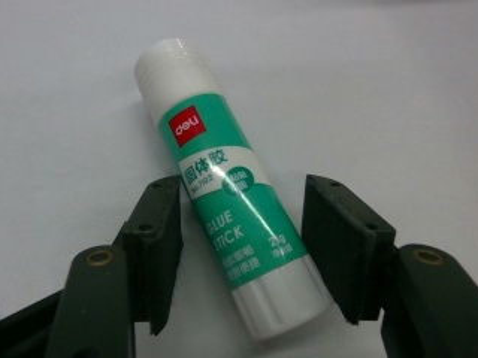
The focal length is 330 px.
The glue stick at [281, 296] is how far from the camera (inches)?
3.2
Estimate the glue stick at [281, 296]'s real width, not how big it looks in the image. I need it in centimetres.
2.4
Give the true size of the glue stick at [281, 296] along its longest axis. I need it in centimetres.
9.7
